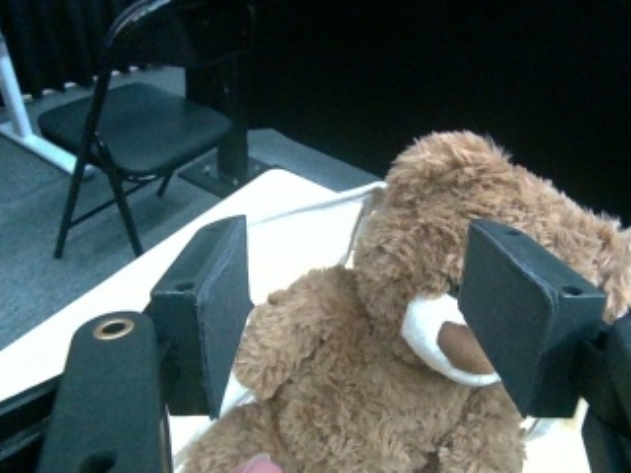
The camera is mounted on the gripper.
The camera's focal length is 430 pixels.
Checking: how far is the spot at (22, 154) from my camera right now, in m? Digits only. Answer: 1.615
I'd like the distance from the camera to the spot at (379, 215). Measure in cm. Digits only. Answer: 24.7
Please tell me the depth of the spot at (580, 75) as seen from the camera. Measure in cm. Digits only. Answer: 107.6
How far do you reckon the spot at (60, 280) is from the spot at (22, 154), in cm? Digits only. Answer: 72.0
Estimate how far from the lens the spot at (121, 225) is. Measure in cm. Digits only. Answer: 139.7
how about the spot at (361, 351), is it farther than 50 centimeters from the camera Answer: no
